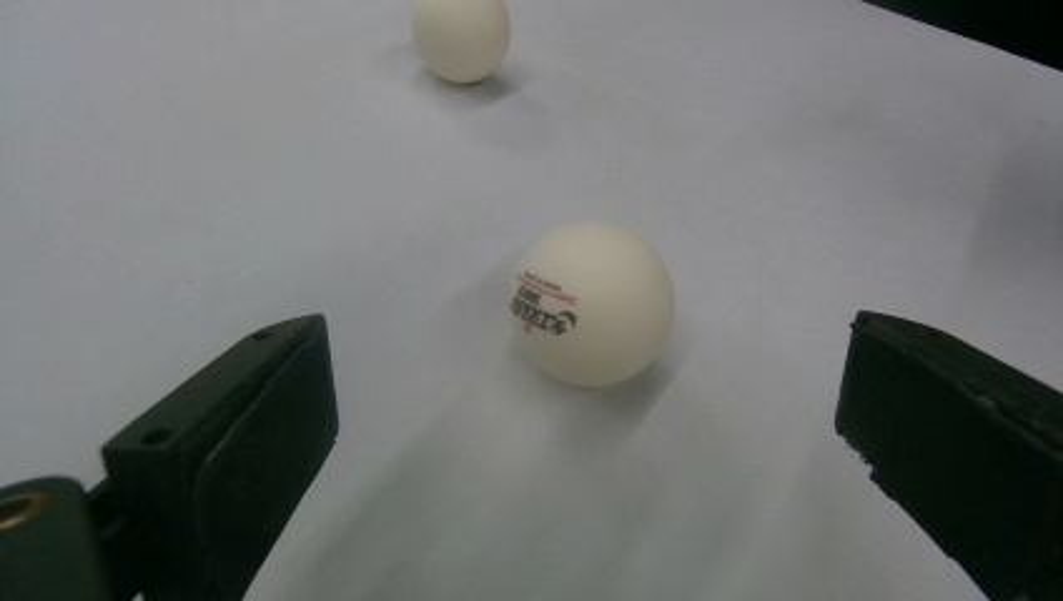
width (the white ball near [592, 306]) ... 0.037 m
